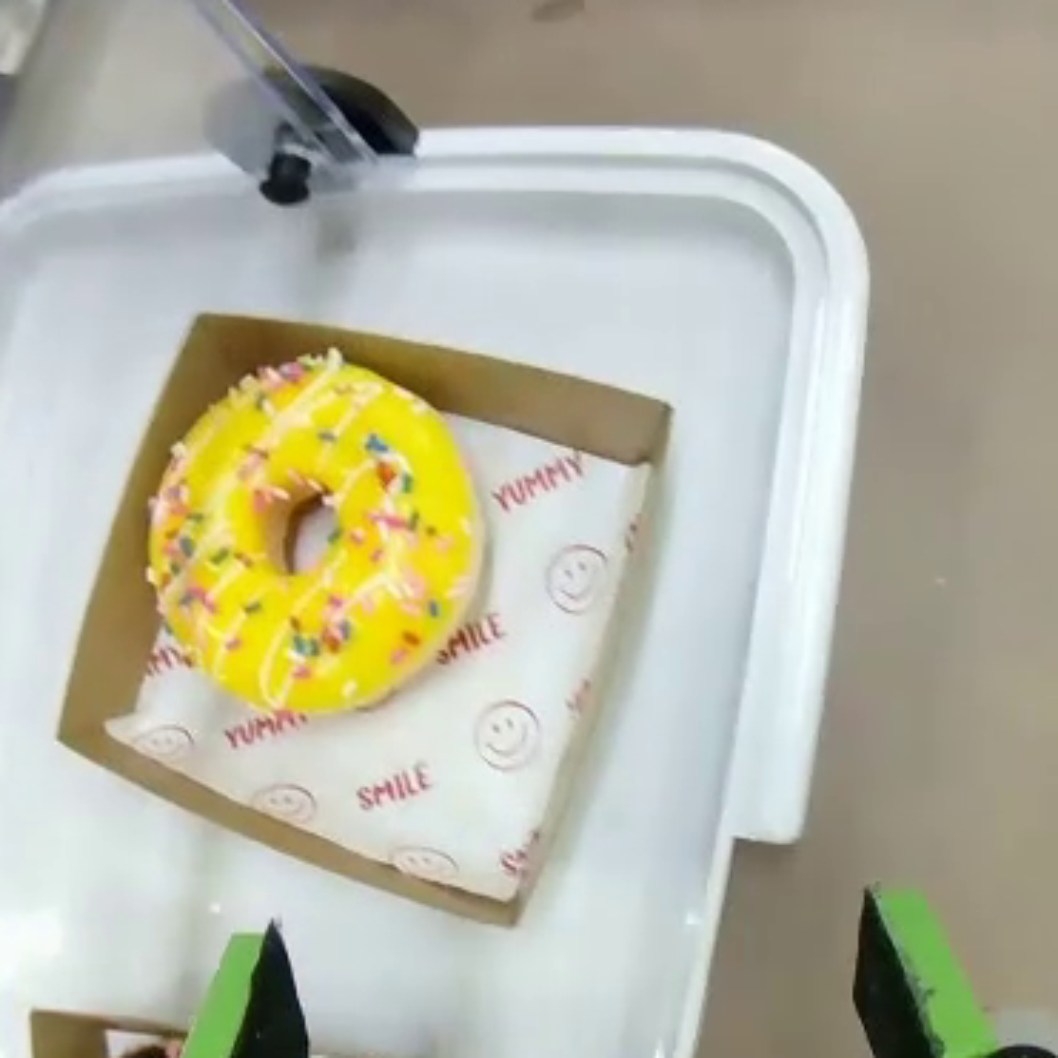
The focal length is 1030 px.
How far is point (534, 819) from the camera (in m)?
0.262
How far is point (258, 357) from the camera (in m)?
0.280
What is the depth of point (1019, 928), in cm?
23.7
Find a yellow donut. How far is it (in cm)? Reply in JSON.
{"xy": [320, 640], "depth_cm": 24.8}
